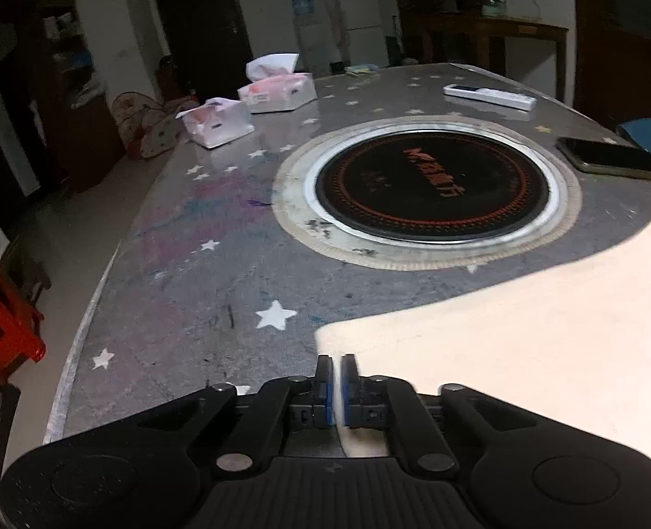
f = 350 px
Operator: how far away is the star-patterned desk at <185, 288> from the camera in this shot
In mm, please.
Robot: 256
Operator: Which has the lower depth value, the cream cloth at <543, 347> or the spot at <466, 301>?
Robot: cream cloth at <543, 347>
Operator: Identify the one closer to the camera: the spot at <372, 4> or the round black cooktop at <430, 185>.
Robot: round black cooktop at <430, 185>
Operator: More than 2100 millimetres between the camera and the spot at <403, 10>? Reply YES or NO.
Robot: YES.
Operator: How much further away from here is the spot at <388, 7> than the spot at <65, 277> in mm?
Robot: 1771
